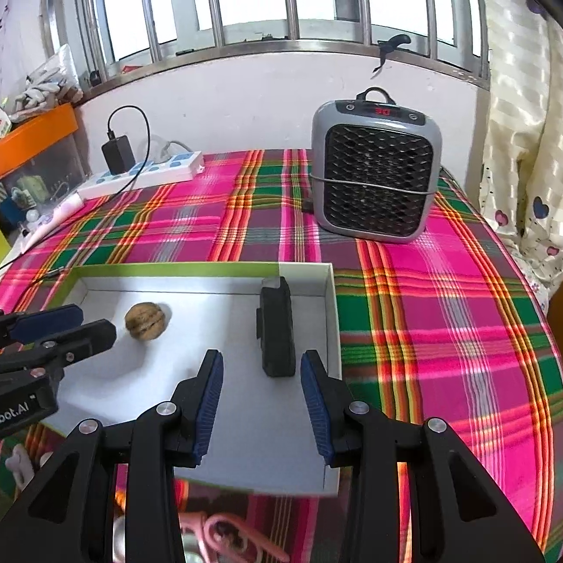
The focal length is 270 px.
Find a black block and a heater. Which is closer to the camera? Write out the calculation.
Black block: pixel (277, 334), depth ≈ 15.8 cm
Heater: pixel (376, 169), depth ≈ 18.9 cm
Comparison: 15.8 < 18.9
Closer to the camera: black block
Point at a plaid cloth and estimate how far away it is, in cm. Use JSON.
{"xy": [456, 347], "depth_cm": 16.0}
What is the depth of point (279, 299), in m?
0.174
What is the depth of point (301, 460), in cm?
12.9
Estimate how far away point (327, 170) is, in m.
0.206
